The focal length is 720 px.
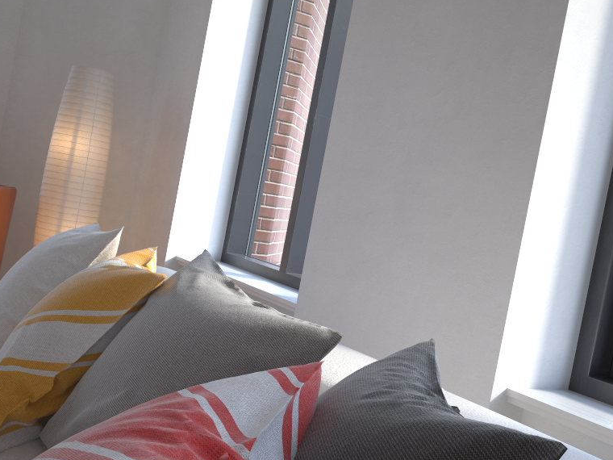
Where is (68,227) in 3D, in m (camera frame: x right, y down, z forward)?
(-1.34, -0.01, 3.96)

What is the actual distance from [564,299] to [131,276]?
4.34 feet

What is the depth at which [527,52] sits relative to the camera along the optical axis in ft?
6.79

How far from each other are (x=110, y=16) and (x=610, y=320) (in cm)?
351

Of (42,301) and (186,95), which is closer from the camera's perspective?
(42,301)

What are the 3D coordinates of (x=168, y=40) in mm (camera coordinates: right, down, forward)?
(-839, -1148, 4294)

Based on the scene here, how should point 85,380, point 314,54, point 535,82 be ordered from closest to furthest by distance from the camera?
point 85,380 → point 535,82 → point 314,54

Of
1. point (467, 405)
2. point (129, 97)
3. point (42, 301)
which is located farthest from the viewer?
point (129, 97)

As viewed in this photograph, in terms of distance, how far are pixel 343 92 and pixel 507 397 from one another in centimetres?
130

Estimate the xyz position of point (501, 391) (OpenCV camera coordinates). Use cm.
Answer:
(54, 45, 204)

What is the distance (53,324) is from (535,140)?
136cm

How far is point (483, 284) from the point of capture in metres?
2.09

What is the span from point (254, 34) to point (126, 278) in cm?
286

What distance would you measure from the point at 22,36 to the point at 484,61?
344 cm

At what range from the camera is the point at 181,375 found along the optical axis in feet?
3.76

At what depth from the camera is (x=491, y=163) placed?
212 cm

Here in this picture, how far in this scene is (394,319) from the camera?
2371mm

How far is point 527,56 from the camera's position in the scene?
2069 millimetres

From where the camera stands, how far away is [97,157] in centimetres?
400

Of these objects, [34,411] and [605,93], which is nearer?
[34,411]

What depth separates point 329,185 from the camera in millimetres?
2761

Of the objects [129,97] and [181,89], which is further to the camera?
[129,97]

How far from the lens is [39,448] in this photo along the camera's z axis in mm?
1414
